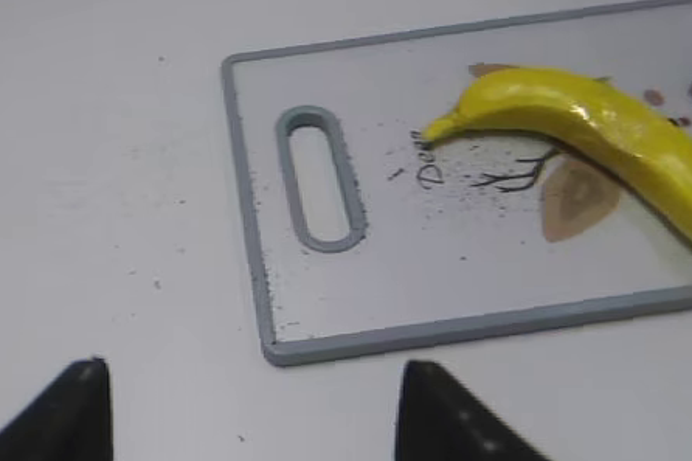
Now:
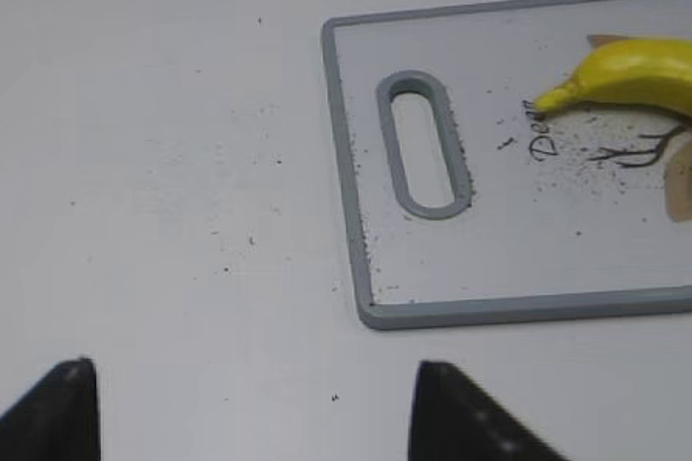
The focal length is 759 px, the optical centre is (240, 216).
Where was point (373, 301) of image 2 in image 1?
[275, 339]
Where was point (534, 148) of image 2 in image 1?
[422, 177]
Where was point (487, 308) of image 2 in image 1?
[383, 337]
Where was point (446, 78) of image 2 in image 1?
[339, 112]
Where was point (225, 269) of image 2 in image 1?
[133, 314]
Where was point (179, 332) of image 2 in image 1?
hidden
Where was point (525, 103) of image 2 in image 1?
[413, 133]
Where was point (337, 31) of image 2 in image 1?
[235, 68]
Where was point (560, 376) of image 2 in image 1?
hidden
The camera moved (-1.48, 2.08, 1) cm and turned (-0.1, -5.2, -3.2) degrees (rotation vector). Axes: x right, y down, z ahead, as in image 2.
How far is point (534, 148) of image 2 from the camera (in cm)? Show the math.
Same point in image 1: (422, 177)
Lens distortion: small
Corrected for the turn = (422, 177) rotated by (0.1, 5.2, 3.2) degrees = (499, 187)
Disparity in y = 187 - 148 = 39 px
Pixels from centre = 187 - 216 = -29 px
Depth = (focal length * move down - pixels from centre * move ahead) / disparity = (759 * 2.08 - (-29) * 1) / 39 = (1578.72 - (-29)) / 39 = 1607.72 / 39 = 41.2 cm
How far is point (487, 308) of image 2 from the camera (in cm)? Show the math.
Same point in image 1: (383, 337)
Lens distortion: small
Corrected for the turn = (383, 337) rotated by (0.1, 5.2, 3.2) degrees = (449, 348)
Disparity in y = 348 - 308 = 40 px
Pixels from centre = 348 - 216 = 132 px
Depth = (focal length * move down - pixels from centre * move ahead) / disparity = (759 * 2.08 - 132 * 1) / 40 = (1578.72 - 132) / 40 = 1446.72 / 40 = 36.2 cm
